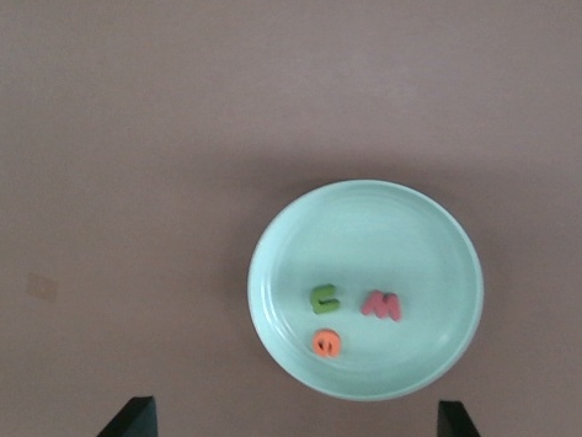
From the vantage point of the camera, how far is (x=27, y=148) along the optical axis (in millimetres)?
446

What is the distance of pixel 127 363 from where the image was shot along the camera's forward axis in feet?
1.561

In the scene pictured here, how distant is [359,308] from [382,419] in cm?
11.7

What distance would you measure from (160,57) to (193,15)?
0.044 metres

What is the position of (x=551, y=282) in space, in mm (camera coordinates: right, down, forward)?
(228, 56, 396)

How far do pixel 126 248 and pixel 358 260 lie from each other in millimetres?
213

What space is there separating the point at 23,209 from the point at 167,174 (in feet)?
0.473

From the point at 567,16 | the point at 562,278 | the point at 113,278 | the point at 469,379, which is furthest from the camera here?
the point at 113,278

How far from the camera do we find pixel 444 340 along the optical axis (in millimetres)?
407

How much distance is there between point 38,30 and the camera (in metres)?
0.422

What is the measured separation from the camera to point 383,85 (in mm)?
387

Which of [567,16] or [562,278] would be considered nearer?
[567,16]

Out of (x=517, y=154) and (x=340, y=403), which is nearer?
(x=517, y=154)

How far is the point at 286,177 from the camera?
1.360 feet

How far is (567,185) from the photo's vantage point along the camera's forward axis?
379 millimetres

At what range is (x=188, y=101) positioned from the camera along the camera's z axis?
16.31 inches

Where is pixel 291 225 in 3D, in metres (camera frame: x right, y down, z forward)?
(0.001, 0.007, 0.412)
